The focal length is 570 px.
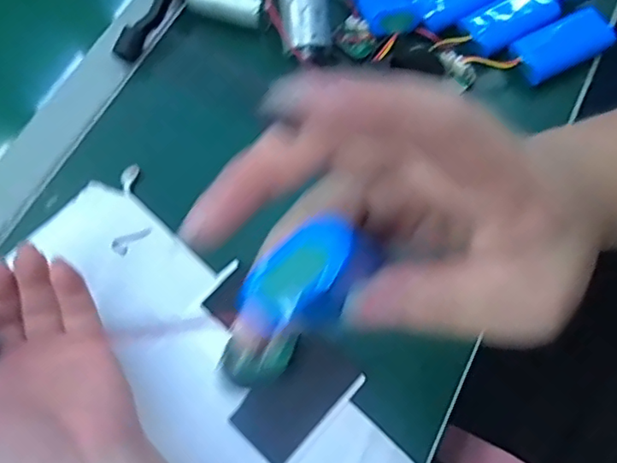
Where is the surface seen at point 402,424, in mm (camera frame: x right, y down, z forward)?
(52, 108, 319)

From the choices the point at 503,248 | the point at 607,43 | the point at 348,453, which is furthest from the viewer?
the point at 607,43

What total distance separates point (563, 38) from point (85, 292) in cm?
35.6

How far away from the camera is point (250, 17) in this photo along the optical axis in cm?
40.7

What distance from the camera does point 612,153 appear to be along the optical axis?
22.5 centimetres

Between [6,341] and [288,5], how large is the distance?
27.3 cm

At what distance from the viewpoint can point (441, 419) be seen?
323 millimetres

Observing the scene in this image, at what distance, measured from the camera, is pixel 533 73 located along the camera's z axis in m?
0.390

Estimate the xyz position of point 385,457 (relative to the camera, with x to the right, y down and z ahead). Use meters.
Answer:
(0.042, 0.123, 0.312)

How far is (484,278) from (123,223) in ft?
0.863

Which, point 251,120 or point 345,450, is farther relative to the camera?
point 251,120

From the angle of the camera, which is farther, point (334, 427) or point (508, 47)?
point (508, 47)

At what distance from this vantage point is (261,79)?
0.413m

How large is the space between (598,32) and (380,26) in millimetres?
156

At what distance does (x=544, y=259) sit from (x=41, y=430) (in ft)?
0.710

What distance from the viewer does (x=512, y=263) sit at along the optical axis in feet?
0.595

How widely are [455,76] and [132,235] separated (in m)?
0.247

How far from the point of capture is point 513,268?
0.182 meters

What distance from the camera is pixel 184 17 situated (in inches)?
16.46

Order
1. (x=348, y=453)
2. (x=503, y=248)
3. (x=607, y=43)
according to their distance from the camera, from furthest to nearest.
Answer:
(x=607, y=43)
(x=348, y=453)
(x=503, y=248)

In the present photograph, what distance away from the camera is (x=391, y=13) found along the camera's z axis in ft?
1.239

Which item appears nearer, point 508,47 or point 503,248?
point 503,248

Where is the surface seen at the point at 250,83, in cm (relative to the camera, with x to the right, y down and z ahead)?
(-4.3, -11.0, 41.8)
